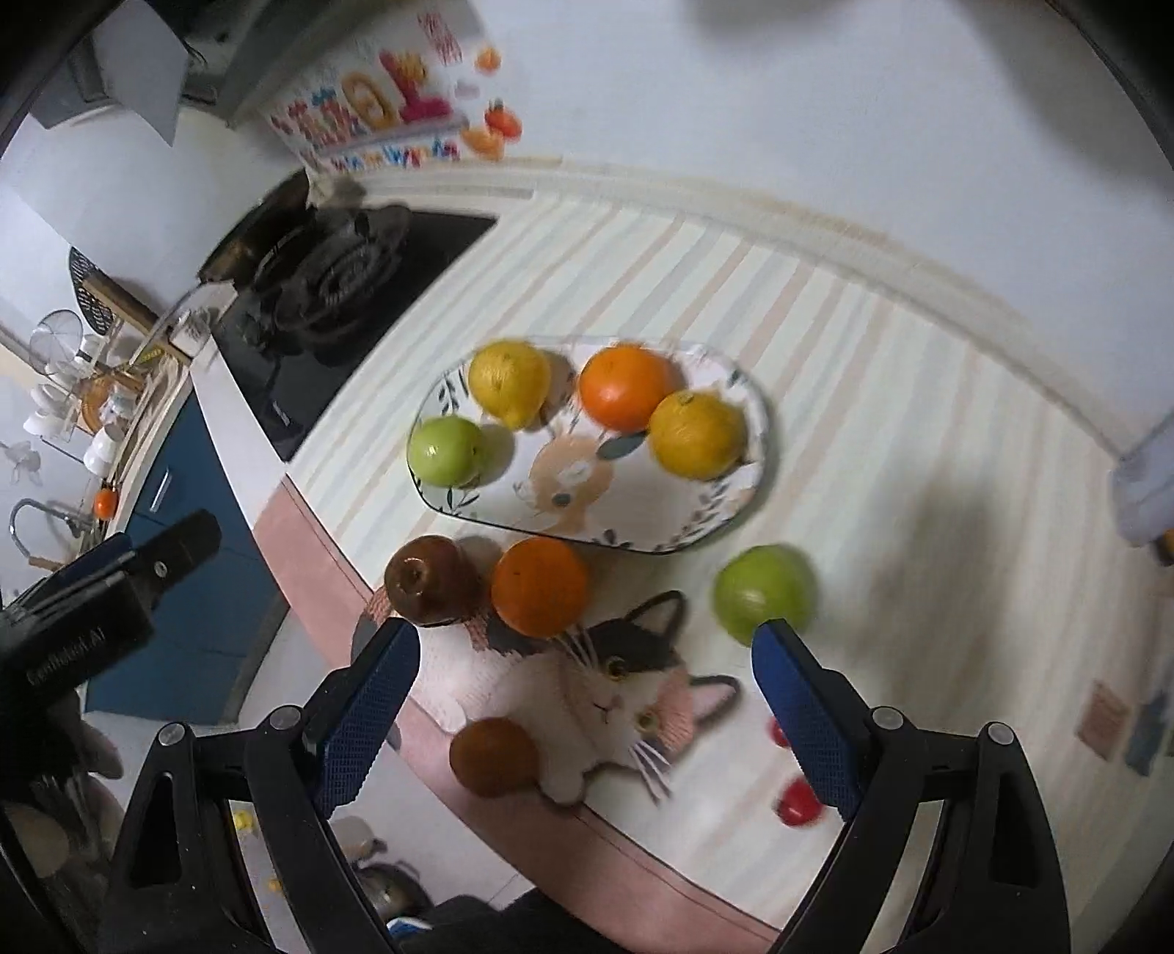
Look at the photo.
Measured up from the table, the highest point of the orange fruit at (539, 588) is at 4.7 centimetres.
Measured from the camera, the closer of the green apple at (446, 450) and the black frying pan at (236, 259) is the green apple.
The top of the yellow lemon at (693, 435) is 6.5 centimetres above the table.
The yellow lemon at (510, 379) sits 30.6 centimetres from the camera.
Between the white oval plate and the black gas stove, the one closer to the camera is the white oval plate.
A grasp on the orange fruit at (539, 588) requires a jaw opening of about 6.1 centimetres.
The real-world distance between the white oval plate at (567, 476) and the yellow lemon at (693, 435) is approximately 10.6 centimetres.
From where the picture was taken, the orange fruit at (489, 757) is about 23.2 centimetres away.
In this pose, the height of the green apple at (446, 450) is 6.0 centimetres.
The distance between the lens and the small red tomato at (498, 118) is 39.9 centimetres.
